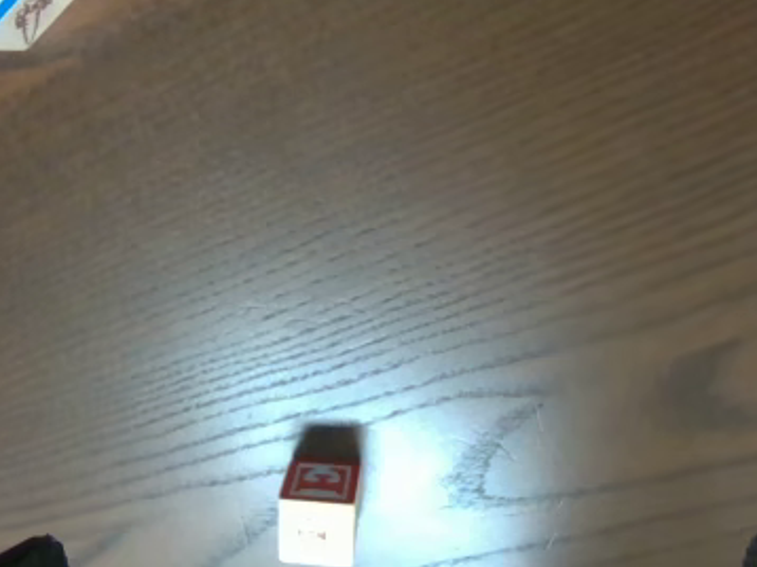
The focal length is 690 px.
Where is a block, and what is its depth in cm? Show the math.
Location: (320, 494)
Endpoints: (317, 563), (321, 462)
Apparent size = √((321 − 317)² + (563 − 462)²) = 101 px
True size ≈ 4.0 cm
Distance = focal length × true size ÷ apparent size = 690 × 4.0 ÷ 101 = 27.3 cm
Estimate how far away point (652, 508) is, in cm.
29.3
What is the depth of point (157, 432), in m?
0.290
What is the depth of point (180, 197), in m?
0.252
